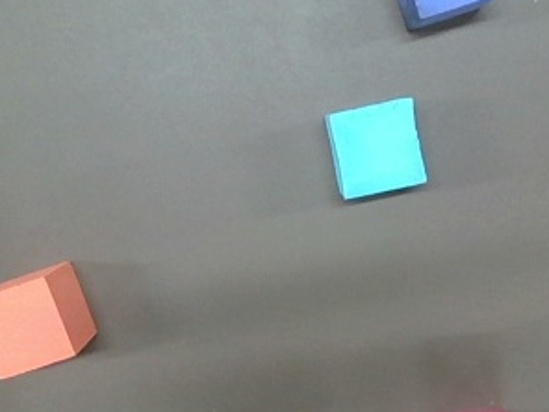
**Question:** depth from camera for the spot at 548,169
Measure in inches.
**Answer:** 21.9

**Question:** camera to the spot at 123,290 distance pls
Measure in inches.
**Answer:** 22.9

**Question:** Depth estimate for the spot at 338,17, please. Measure in inches.
**Answer:** 21.7

**Question:** How far is the spot at 214,396 away from the spot at 338,17? Measure in inches.
**Answer:** 12.5

**Question:** What distance separates the spot at 323,65 from the camera? Measure in inches.
**Answer:** 21.8

**Question:** Is the spot at 214,396 out past 55 in from the camera?
**Answer:** no

**Question:** In this photo, does the spot at 110,114 lie less than 17 in from the point the shot was taken from?
**Answer:** no

